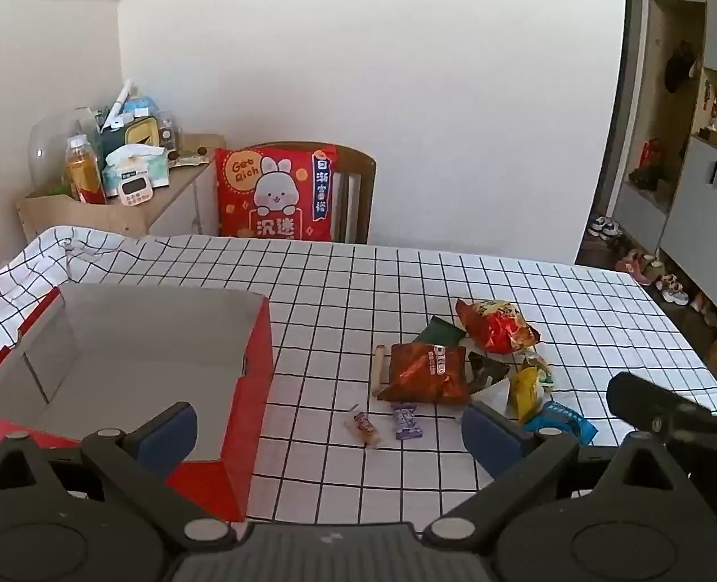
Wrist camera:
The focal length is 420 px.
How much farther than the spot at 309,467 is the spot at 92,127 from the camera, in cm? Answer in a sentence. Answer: How much farther the spot at 92,127 is than the spot at 309,467 from the camera: 40.6cm.
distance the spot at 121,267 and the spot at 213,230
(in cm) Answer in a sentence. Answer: In the real scene, the spot at 121,267 and the spot at 213,230 are separated by 52.4cm, point to point.
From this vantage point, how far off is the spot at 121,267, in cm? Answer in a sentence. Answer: The z-distance from the camera to the spot at 121,267 is 64.0cm.
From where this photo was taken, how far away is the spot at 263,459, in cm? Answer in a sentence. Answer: The range from the camera to the spot at 263,459 is 37.9cm.
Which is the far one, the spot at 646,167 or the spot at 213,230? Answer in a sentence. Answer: Between the spot at 646,167 and the spot at 213,230, the object deeper in the scene is the spot at 646,167.
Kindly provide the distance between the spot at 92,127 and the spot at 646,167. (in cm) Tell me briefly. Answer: Straight-line distance, the spot at 92,127 to the spot at 646,167: 324.6cm.
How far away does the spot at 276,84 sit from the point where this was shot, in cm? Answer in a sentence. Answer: Looking through the camera, the spot at 276,84 is about 112.6cm away.
